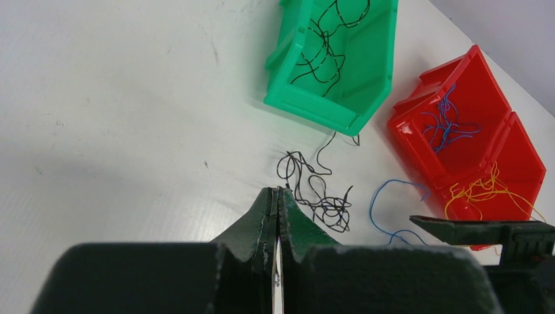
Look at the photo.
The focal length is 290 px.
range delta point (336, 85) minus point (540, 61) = -8.5 inches
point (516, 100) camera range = 24.1 inches
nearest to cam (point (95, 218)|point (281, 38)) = point (95, 218)
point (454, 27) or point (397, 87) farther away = point (454, 27)
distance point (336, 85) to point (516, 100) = 19.8 inches
